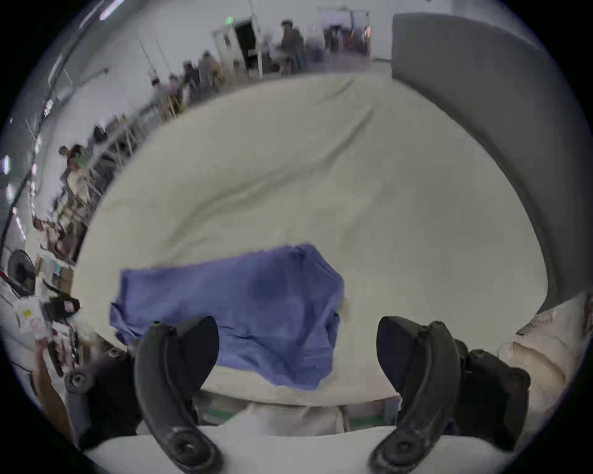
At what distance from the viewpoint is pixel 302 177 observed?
348 mm

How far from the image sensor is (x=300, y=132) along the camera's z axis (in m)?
0.439

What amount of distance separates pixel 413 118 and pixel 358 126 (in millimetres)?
247

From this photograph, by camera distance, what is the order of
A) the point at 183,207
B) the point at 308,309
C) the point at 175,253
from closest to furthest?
the point at 308,309 → the point at 175,253 → the point at 183,207

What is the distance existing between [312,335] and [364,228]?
0.592ft

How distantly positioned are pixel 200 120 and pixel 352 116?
0.774m

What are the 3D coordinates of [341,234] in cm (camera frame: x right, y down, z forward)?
(7.2, -0.4, 27.2)

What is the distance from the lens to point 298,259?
0.845 ft

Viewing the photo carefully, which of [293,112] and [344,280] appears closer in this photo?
[344,280]

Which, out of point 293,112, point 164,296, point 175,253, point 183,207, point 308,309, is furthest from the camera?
point 293,112

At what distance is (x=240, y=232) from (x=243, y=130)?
16.49 inches

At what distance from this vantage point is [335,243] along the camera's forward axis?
0.267 meters

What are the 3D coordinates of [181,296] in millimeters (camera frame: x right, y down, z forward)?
(-206, 105, 260)

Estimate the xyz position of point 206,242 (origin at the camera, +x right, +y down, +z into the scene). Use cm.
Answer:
(-17.6, 0.9, 31.4)

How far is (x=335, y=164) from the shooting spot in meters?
0.351

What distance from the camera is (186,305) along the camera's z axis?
0.250 meters

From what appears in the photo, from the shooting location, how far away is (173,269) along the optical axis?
29.4cm

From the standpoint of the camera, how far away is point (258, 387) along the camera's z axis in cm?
19.1

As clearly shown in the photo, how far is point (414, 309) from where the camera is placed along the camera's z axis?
19.8cm

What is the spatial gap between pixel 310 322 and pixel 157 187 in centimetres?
62.6

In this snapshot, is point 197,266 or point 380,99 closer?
point 197,266

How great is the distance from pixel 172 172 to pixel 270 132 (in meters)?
0.362

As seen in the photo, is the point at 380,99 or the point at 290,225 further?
the point at 380,99
